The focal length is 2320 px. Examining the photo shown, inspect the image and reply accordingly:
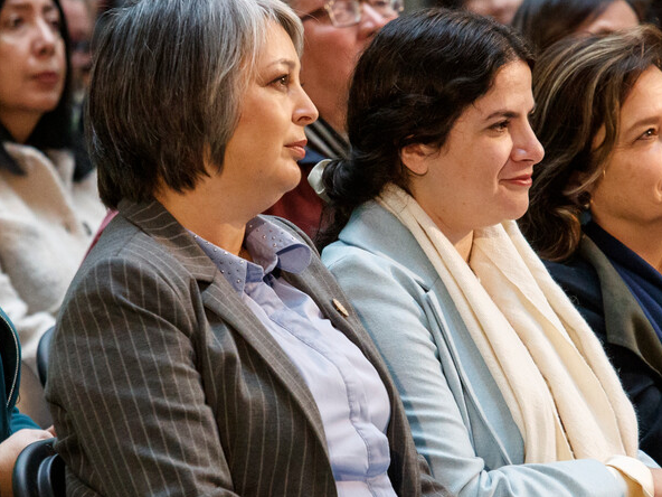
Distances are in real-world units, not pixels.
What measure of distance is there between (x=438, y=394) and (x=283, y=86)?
618mm

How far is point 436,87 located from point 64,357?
1296mm

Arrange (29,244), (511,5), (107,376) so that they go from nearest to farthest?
(107,376)
(29,244)
(511,5)

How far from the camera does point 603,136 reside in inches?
188

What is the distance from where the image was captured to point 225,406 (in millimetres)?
3062

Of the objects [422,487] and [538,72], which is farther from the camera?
[538,72]

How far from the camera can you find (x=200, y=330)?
306cm

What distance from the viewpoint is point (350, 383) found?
340 centimetres

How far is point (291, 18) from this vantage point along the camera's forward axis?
11.8 feet

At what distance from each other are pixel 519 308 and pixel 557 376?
18 cm

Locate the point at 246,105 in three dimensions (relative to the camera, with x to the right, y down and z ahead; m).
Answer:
(-0.12, -0.21, 3.36)

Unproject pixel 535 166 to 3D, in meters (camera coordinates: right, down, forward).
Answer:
(0.43, -0.17, 4.92)

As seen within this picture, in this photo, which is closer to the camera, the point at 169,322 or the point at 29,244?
the point at 169,322

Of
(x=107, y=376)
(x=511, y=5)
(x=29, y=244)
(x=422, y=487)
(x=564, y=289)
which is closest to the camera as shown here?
(x=107, y=376)

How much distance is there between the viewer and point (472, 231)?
4417 millimetres

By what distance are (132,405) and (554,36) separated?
4287mm

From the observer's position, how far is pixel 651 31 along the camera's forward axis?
4987mm

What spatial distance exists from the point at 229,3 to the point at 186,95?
0.19 m

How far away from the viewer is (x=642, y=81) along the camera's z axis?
15.8ft

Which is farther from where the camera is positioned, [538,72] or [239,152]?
[538,72]

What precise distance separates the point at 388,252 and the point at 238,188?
80 cm

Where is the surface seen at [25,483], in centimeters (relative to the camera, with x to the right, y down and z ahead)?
(-41, 31, 311)

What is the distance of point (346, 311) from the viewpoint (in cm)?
370
